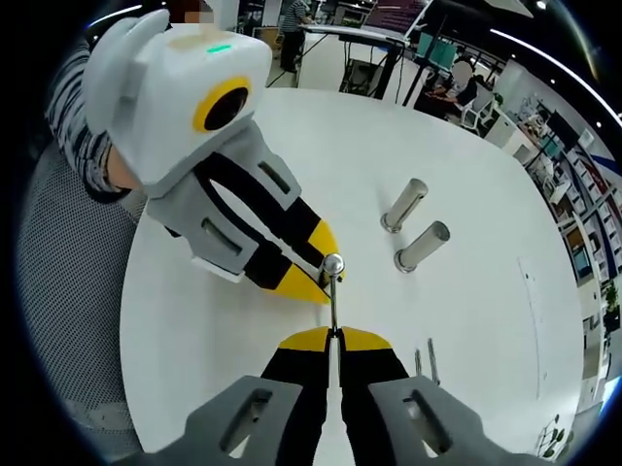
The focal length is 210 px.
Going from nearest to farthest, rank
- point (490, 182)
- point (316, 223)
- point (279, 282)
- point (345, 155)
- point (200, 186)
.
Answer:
point (200, 186)
point (279, 282)
point (316, 223)
point (345, 155)
point (490, 182)

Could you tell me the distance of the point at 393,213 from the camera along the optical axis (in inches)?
7.89

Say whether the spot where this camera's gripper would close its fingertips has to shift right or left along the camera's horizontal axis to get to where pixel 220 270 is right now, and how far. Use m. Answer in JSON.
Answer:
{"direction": "left", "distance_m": 0.059}

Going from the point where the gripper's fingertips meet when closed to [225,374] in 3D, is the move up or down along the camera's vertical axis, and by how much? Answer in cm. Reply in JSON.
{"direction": "down", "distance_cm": 4.6}

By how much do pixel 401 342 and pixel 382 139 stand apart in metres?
0.303

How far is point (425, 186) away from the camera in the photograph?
0.166 m

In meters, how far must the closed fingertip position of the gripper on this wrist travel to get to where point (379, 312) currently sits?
0.064

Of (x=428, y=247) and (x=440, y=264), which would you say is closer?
(x=428, y=247)

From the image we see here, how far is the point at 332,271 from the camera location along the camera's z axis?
0.379 ft

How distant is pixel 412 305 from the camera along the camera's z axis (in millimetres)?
178

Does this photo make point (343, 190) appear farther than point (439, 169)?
No

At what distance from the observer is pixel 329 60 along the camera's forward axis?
1.266 m

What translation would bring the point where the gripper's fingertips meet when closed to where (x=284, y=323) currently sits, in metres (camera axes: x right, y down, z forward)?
(-0.035, 0.007, 0.027)

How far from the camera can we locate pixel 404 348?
0.511 feet

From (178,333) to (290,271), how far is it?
0.121 metres

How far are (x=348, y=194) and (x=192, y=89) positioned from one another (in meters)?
0.202

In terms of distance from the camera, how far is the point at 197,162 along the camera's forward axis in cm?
8.8

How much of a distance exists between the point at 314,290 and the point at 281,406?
8.7cm

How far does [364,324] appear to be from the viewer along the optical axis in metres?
0.163

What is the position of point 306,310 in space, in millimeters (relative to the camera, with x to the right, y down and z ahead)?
(-14, 60, 162)

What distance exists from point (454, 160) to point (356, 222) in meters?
0.301

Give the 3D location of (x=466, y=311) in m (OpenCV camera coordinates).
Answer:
(0.162, 0.084, 0.182)

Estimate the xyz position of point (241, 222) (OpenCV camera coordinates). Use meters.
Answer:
(-0.046, -0.008, 0.110)

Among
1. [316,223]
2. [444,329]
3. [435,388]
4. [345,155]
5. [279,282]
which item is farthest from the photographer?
[345,155]

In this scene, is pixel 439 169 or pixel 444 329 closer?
pixel 444 329

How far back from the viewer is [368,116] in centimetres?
35.0

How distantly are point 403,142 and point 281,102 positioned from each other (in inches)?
9.51
